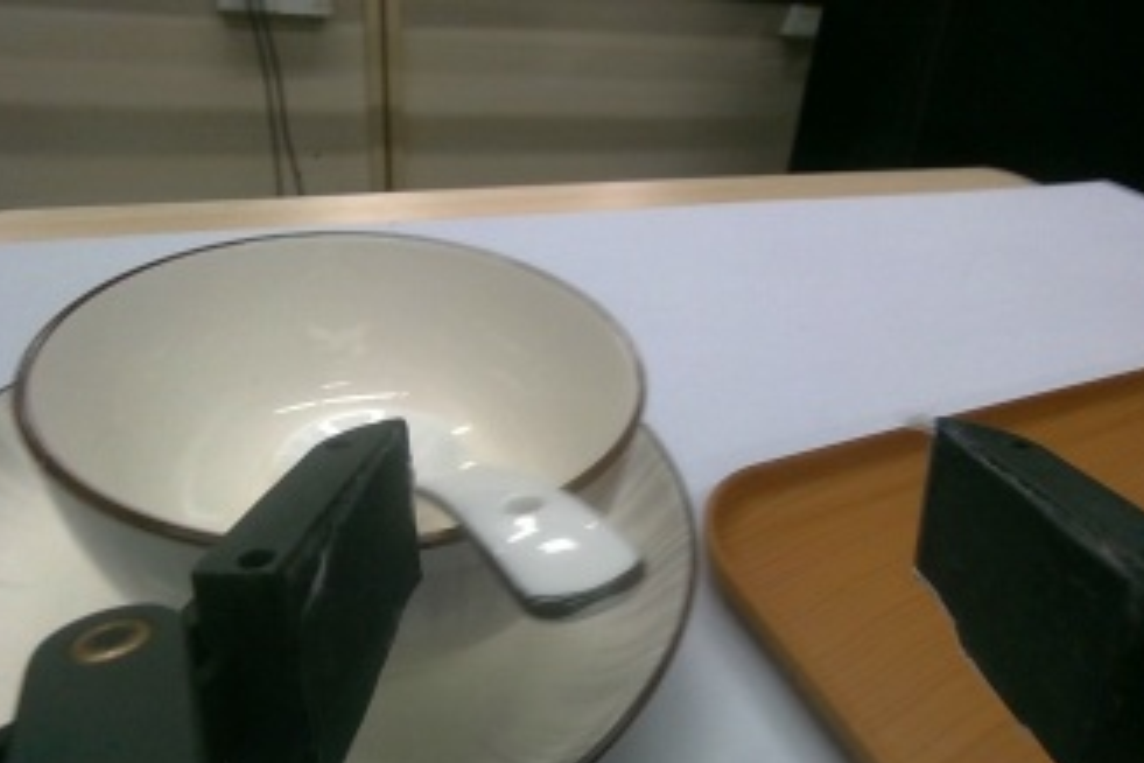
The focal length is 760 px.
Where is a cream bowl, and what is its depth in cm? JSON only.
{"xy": [278, 341], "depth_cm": 18.5}
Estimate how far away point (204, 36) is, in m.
1.15
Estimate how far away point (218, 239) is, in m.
0.35
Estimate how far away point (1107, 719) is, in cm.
6.8
